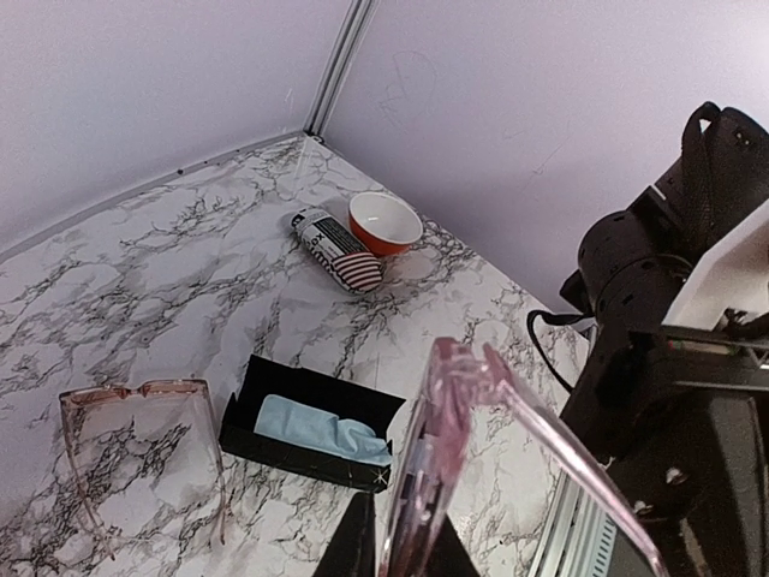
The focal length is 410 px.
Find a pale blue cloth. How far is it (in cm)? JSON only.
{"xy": [290, 421], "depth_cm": 38.0}
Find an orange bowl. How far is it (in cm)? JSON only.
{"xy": [382, 221], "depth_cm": 62.8}
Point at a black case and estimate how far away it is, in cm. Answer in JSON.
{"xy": [373, 408], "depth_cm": 40.8}
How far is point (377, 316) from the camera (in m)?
0.535
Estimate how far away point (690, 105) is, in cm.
47.8
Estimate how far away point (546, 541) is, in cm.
40.3
